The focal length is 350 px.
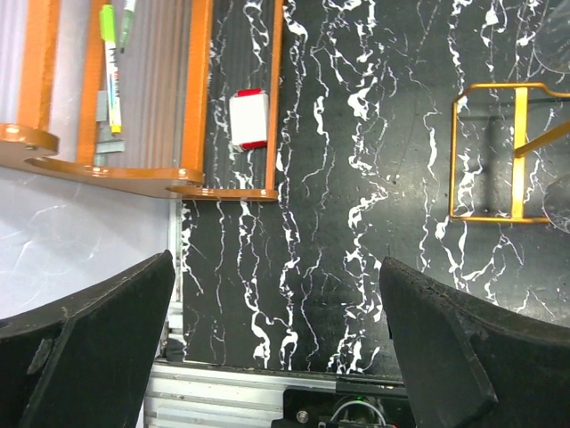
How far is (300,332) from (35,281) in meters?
0.31

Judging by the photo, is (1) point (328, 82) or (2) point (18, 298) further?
(1) point (328, 82)

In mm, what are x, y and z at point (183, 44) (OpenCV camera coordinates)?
(-97, -176, 355)

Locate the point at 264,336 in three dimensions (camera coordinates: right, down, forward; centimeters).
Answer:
(-2.0, 16.4, 47.8)

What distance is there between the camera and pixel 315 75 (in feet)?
1.55

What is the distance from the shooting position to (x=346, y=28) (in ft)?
1.53

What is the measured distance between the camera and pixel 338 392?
450 millimetres

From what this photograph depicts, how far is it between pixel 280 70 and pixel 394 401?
0.46 meters

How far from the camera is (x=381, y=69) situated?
45.4cm

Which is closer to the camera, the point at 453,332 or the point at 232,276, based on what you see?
the point at 453,332

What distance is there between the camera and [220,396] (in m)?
0.49

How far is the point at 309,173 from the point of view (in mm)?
471

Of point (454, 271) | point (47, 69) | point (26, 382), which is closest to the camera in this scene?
point (26, 382)

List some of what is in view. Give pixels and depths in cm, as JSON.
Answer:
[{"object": "marker", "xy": [111, 67], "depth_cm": 36.3}]

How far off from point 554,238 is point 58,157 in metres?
0.56

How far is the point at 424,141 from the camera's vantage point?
439 millimetres

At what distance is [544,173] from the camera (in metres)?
0.41

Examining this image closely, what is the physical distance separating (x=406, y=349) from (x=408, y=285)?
2.2 centimetres
